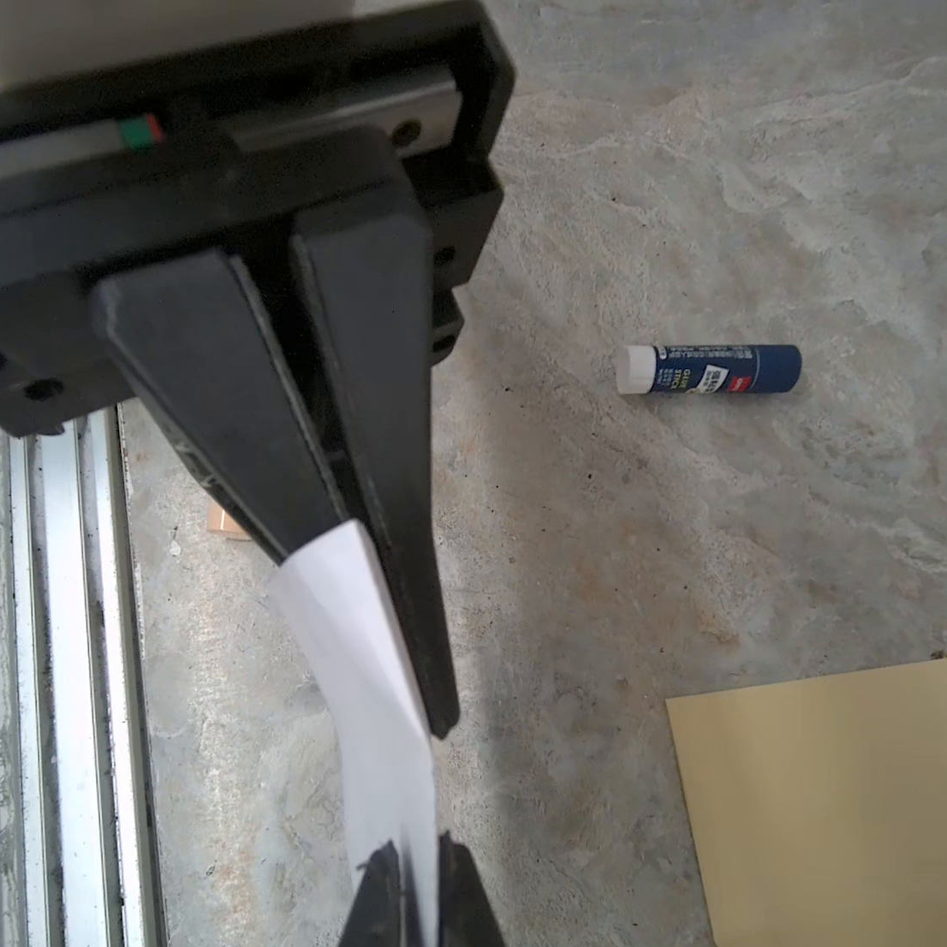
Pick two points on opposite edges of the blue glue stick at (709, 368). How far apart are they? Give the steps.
Actual size ≈ 10.3 cm
Edges: (616, 370), (800, 367)
Size in the image = sqrt((800 - 616)^2 + (370 - 367)^2) = 184 px
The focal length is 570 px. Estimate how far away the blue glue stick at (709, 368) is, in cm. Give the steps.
Distance from the camera = focal length * actual size / size in the image = 570 * 10.3 / 184 = 31.9 cm
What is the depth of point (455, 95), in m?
0.096
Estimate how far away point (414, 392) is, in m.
0.088
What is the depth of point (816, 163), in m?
0.379
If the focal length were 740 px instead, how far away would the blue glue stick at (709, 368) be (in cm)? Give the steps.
Distance from the camera = focal length * actual size / size in the image = 740 * 10.3 / 184 = 41.4 cm
